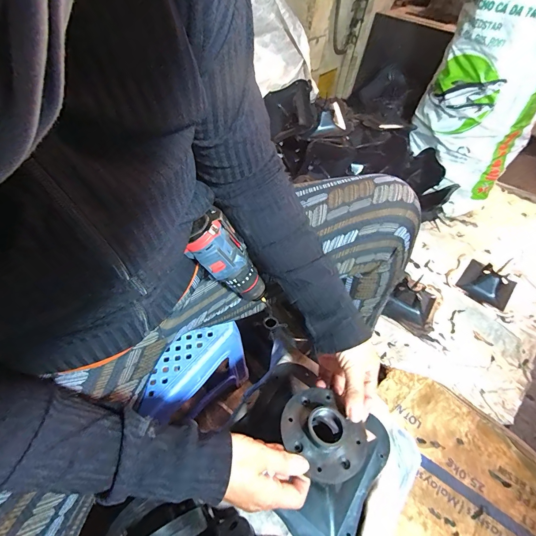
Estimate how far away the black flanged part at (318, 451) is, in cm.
34.9
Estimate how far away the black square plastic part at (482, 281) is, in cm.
91.9
